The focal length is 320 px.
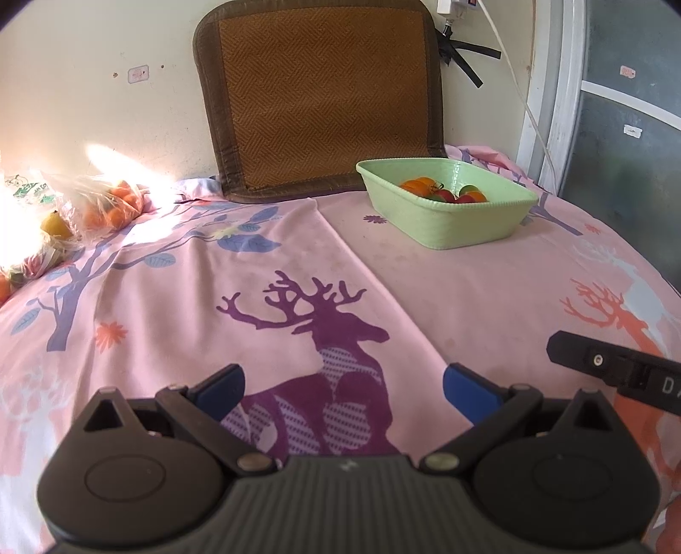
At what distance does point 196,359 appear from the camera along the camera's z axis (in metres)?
0.184

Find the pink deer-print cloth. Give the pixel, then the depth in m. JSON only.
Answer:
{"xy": [254, 272], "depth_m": 0.259}

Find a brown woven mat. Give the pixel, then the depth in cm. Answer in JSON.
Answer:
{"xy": [319, 97], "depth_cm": 41.5}

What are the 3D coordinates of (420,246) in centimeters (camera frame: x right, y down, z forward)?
(7.0, -4.6, 30.2)

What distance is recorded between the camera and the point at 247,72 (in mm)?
360

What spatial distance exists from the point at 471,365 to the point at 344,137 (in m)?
0.414

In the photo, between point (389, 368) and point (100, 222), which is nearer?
point (389, 368)

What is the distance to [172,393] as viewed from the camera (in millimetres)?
85

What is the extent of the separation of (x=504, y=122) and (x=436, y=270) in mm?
529

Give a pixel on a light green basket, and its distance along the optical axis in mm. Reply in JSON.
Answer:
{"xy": [450, 225], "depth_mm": 272}

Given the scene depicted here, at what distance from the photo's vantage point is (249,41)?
1.073 ft

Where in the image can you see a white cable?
(515, 82)

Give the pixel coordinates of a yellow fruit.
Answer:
[55,225]

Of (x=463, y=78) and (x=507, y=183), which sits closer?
(x=507, y=183)

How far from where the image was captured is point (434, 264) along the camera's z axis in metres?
0.278

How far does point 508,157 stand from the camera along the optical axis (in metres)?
0.621

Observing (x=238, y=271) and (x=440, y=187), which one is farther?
(x=440, y=187)

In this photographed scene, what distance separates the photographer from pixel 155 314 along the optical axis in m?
0.212

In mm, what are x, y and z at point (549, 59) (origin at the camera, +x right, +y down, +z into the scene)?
(436, -507, 437)

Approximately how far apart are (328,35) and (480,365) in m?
0.474

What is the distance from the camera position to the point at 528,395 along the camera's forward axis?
0.272ft

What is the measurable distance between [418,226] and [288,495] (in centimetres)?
27.3
